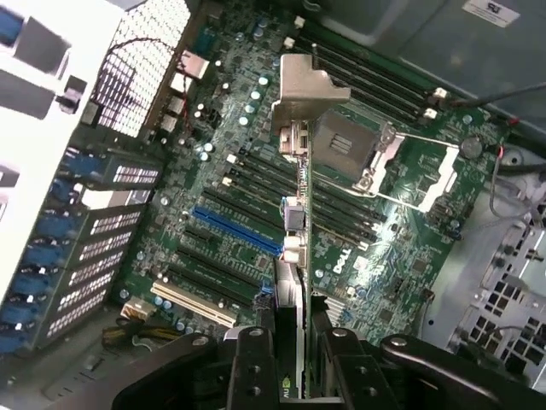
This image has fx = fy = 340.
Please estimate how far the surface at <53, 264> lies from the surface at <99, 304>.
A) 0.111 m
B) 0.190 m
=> A)
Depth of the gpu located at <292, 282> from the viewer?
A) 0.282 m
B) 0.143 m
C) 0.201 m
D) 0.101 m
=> B)
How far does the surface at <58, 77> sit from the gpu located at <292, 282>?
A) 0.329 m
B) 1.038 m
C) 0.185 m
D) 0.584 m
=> A)
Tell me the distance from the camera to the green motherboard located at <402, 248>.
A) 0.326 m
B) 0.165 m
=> A)
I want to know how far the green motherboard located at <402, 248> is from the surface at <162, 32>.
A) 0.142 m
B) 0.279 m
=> B)
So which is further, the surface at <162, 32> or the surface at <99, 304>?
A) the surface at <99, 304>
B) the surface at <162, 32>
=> A)
